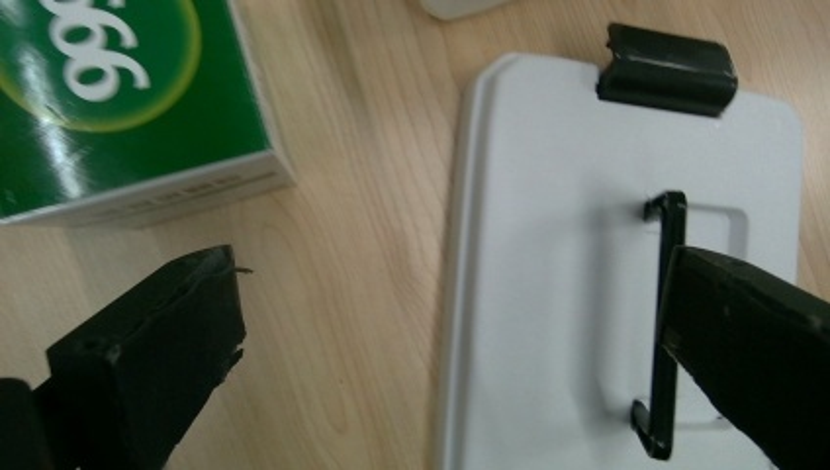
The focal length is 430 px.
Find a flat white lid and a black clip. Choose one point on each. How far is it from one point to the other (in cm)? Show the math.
Flat white lid: pixel (627, 294), depth ~ 20.1 cm
Black clip: pixel (668, 67), depth ~ 19.1 cm
Difference in the image plane ~ 10.5 cm
Depth difference = 20.1 - 19.1 = 1.0 cm
Distance = sqrt(difference in the image plane**2 + depth difference**2) = sqrt(10.5**2 + 1.0**2) = 10.5 cm
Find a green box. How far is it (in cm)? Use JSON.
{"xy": [118, 96], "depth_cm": 11.6}
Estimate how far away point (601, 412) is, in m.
0.20
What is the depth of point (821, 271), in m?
0.26
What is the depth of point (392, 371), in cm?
20.5
